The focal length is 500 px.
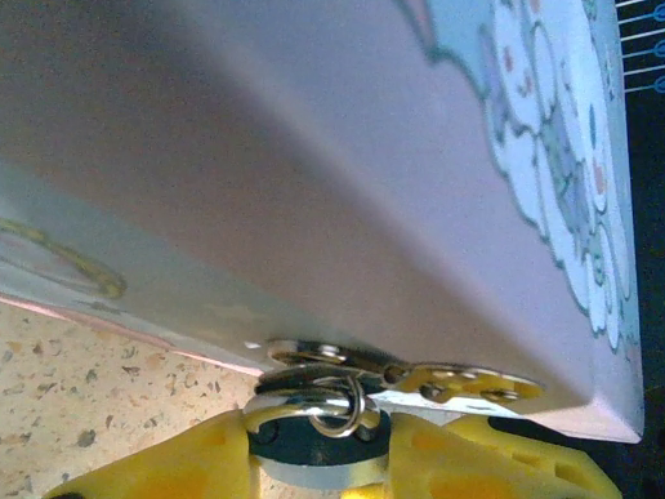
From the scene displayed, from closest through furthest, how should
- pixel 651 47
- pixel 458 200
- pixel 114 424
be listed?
pixel 458 200
pixel 114 424
pixel 651 47

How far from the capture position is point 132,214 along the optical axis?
41mm

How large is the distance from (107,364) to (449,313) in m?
0.077

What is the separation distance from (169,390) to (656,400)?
0.456 feet

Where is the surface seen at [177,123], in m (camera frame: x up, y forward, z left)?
(0.008, 0.032, 0.010)

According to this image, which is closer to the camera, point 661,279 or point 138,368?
point 138,368

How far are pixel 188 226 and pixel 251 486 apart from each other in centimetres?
5.5

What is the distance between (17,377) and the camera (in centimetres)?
8.6

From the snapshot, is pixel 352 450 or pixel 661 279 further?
pixel 661 279

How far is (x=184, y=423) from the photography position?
0.382 ft

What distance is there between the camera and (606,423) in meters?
0.108

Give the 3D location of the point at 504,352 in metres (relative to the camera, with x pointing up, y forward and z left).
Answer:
(-0.013, 0.063, -0.021)

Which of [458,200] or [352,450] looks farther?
[352,450]

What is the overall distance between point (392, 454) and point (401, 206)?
0.165ft

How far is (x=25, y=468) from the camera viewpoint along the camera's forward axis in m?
0.086

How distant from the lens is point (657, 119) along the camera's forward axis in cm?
54.8

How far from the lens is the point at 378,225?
1.59 inches

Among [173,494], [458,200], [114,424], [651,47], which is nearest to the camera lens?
[458,200]

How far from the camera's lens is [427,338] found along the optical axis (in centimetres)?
6.1

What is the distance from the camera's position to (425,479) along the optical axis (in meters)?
0.067

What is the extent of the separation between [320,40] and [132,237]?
25 millimetres

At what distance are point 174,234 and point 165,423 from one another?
0.083 meters

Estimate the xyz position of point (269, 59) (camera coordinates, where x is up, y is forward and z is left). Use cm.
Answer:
(1.2, 3.1, 0.4)
